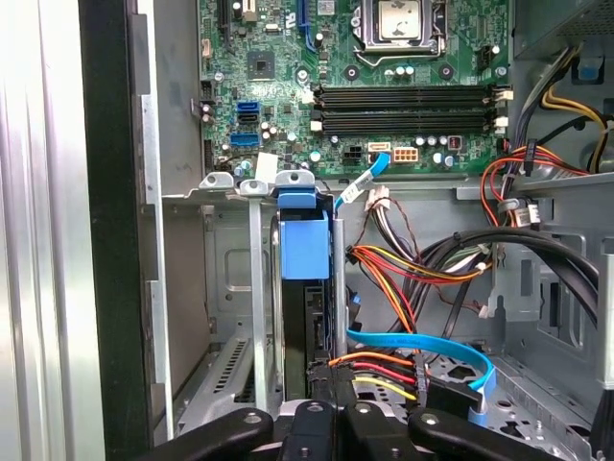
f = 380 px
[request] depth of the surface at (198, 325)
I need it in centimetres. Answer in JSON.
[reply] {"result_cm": 28.6}
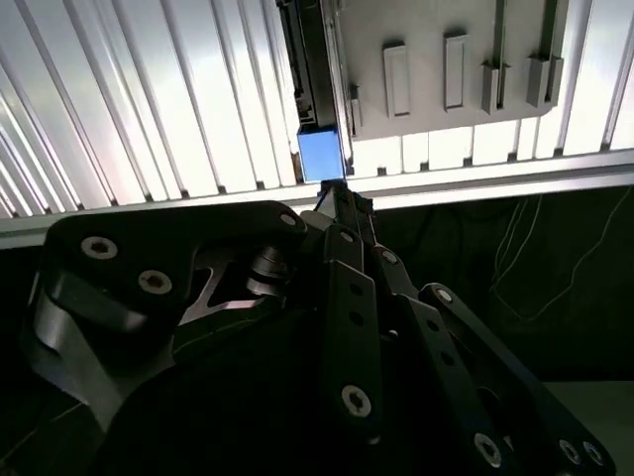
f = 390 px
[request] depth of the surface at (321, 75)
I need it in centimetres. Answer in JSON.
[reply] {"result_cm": 18.5}
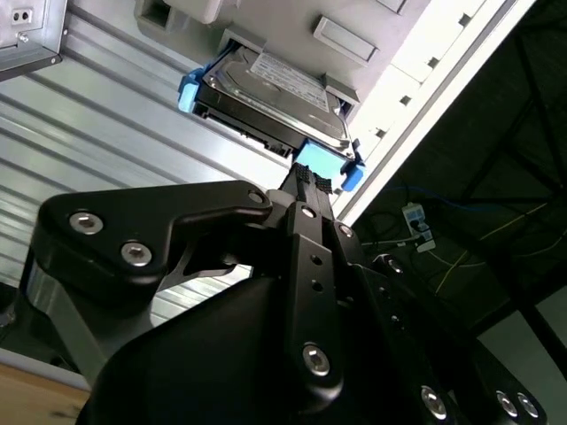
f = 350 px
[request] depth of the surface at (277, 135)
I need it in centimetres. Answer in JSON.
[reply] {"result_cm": 20.6}
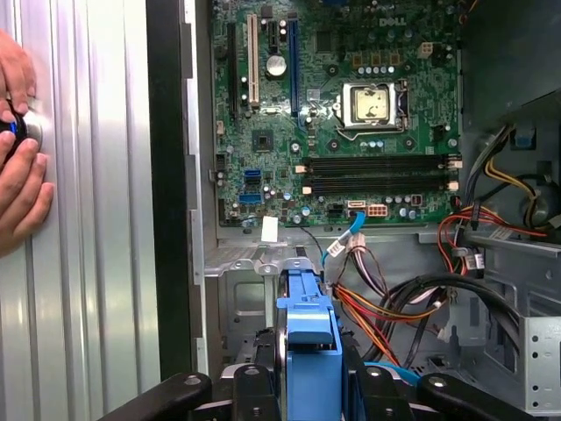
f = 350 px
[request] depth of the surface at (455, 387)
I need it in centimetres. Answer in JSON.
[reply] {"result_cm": 10.1}
